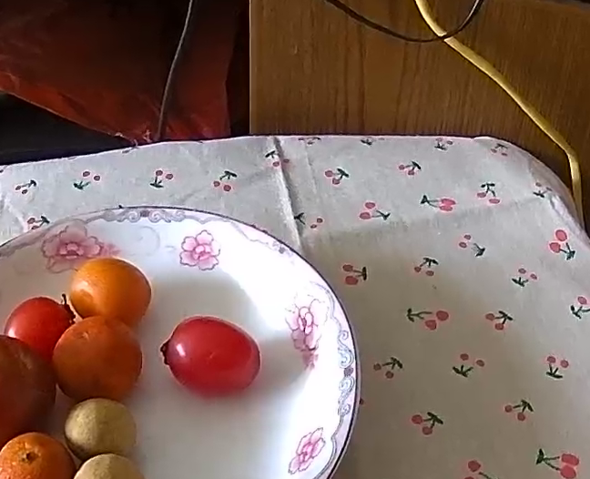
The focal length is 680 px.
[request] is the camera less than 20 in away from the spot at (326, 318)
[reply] Yes.
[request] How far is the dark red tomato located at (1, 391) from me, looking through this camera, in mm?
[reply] 217
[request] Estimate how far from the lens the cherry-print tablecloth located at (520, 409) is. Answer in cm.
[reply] 26.1
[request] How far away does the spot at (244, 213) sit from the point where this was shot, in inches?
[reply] 13.5
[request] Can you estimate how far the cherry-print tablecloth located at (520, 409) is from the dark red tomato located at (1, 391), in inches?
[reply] 7.9
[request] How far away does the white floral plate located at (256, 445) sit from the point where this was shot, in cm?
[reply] 23.6
